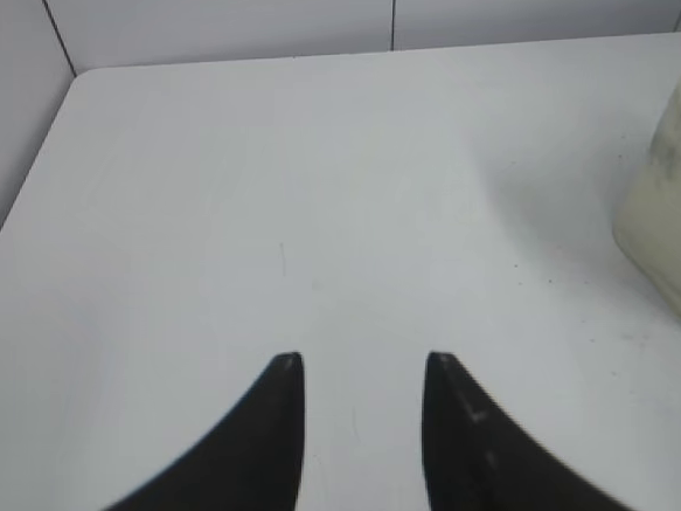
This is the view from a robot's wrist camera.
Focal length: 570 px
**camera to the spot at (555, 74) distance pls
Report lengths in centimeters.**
65.0cm.

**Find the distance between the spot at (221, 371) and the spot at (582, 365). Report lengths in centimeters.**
25.5cm.

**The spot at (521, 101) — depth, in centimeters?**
61.9cm.

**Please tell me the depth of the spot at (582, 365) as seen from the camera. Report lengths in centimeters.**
40.5cm.

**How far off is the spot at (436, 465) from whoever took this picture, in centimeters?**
10.4cm.

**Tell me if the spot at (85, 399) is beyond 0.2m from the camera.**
Yep.

